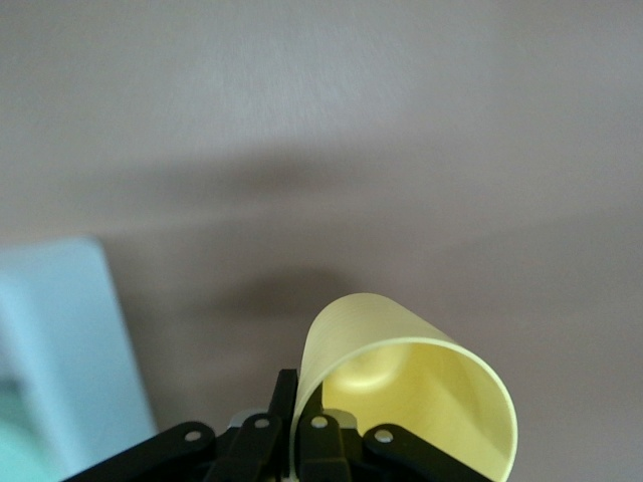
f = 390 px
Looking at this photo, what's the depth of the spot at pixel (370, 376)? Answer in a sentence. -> Seen from the camera, the spot at pixel (370, 376) lies at a depth of 21.9 cm.
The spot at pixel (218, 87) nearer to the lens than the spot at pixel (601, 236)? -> Yes
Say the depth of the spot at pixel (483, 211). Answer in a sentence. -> The depth of the spot at pixel (483, 211) is 26.7 cm.
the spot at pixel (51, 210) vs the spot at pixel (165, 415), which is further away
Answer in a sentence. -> Of the spot at pixel (51, 210) and the spot at pixel (165, 415), the more distant from the viewpoint is the spot at pixel (165, 415).
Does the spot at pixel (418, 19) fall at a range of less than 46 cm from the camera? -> Yes
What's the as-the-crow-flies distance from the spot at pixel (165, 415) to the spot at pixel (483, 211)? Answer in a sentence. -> The direct distance between the spot at pixel (165, 415) and the spot at pixel (483, 211) works out to 27.5 cm.
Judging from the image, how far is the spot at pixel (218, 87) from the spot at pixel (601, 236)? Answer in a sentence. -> The direct distance between the spot at pixel (218, 87) and the spot at pixel (601, 236) works out to 28.4 cm.
